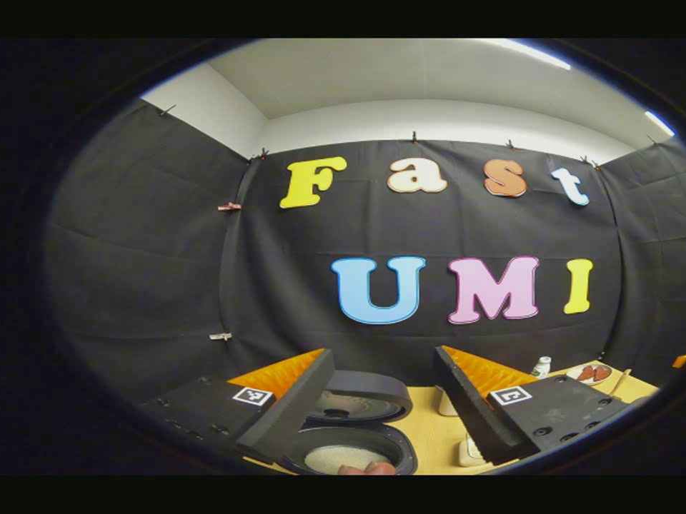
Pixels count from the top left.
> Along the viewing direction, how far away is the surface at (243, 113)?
The surface at (243, 113) has a depth from the camera of 42.8 inches.
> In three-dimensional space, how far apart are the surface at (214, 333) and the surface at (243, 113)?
The surface at (214, 333) and the surface at (243, 113) sit about 56.2 inches from each other.
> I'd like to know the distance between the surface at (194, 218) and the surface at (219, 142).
The real-world distance between the surface at (194, 218) and the surface at (219, 142) is approximately 19.4 inches.
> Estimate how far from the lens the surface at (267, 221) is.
In this image, the depth of the surface at (267, 221) is roughly 38.1 inches.
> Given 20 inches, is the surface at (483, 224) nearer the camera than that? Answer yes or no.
No
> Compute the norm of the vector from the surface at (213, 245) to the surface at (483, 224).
The Euclidean distance from the surface at (213, 245) to the surface at (483, 224) measures 45.7 inches.
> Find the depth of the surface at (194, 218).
The surface at (194, 218) is at a depth of 33.9 inches.
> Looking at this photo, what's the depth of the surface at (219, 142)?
The z-distance from the camera to the surface at (219, 142) is 37.1 inches.
